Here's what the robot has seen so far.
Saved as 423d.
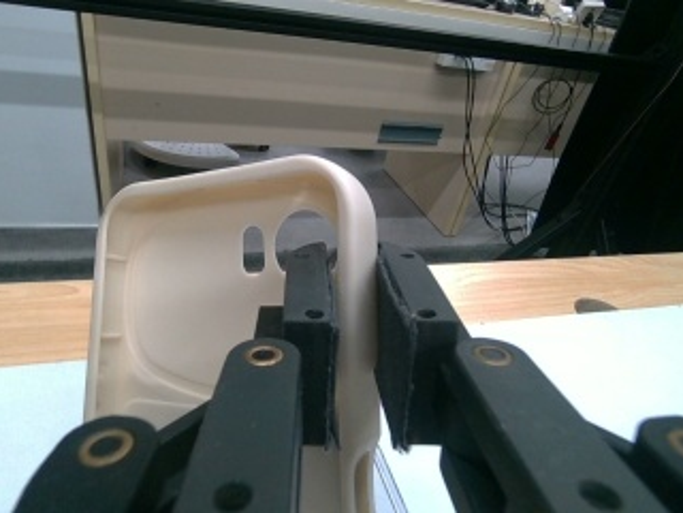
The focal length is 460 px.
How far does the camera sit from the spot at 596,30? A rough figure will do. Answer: 57 inches
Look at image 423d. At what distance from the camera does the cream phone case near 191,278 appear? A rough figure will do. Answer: 6 inches
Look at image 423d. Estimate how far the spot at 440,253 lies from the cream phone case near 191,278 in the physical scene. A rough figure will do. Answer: 61 inches
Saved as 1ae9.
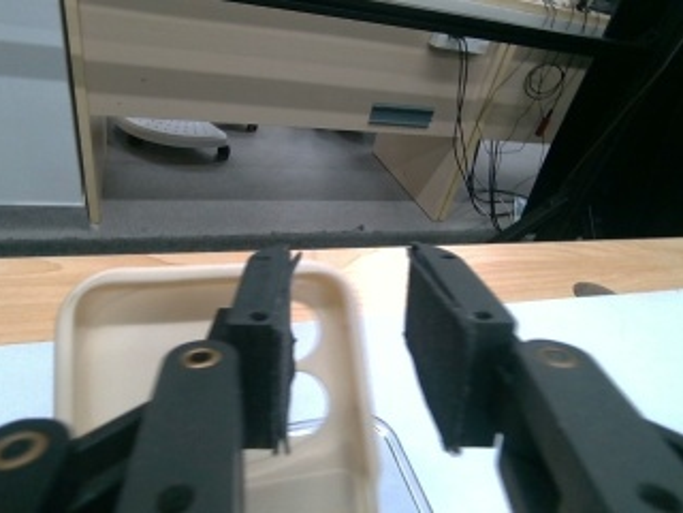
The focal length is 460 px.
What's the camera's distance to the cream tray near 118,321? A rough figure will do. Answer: 5 inches
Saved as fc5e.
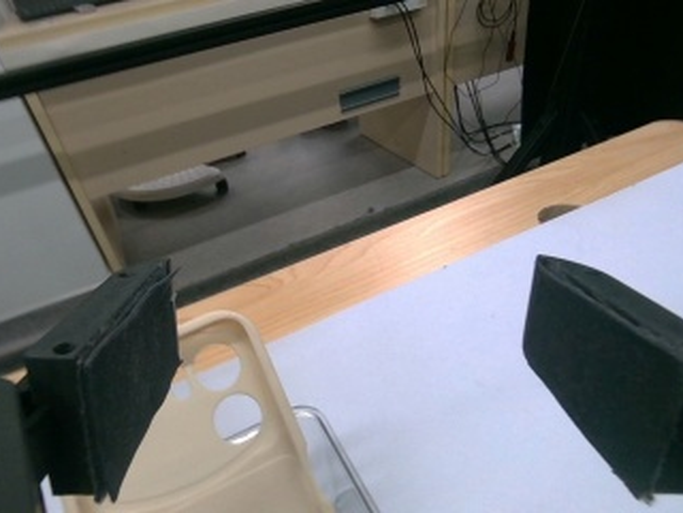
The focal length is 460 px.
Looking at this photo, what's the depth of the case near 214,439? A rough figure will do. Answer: 7 inches
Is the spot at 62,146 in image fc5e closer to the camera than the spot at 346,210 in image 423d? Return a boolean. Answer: false
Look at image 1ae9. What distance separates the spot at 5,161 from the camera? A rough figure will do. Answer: 43 inches
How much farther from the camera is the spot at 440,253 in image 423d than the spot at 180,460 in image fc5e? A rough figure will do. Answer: 59 inches
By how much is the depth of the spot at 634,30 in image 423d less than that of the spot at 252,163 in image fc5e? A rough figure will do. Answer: 33 inches
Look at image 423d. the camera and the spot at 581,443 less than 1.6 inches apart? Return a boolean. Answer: false
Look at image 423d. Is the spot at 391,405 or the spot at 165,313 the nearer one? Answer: the spot at 391,405
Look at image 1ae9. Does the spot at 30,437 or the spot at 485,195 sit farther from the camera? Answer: the spot at 485,195
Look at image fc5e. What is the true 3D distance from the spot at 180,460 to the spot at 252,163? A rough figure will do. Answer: 77 inches
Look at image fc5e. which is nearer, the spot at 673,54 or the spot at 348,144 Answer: the spot at 673,54
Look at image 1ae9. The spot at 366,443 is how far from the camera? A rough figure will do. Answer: 5 inches
